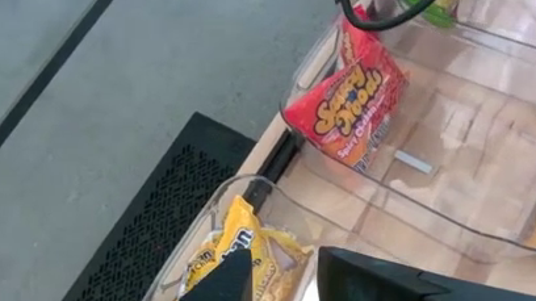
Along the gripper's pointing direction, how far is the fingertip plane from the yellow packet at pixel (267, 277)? 9 inches
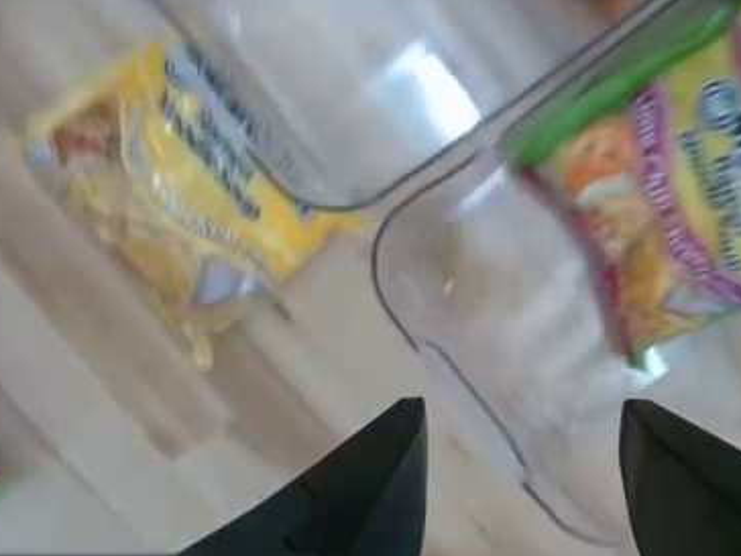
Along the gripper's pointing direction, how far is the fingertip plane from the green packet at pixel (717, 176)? 9 inches
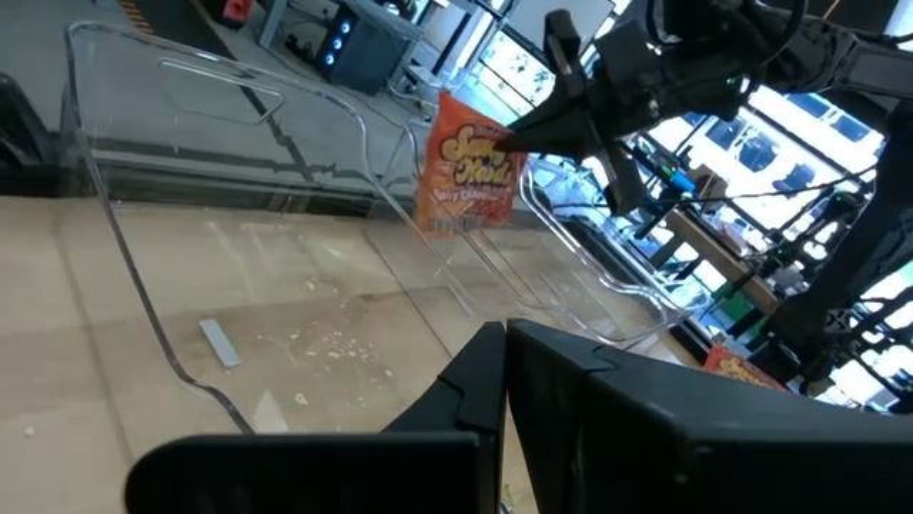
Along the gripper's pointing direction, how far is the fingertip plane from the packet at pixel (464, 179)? 12 inches
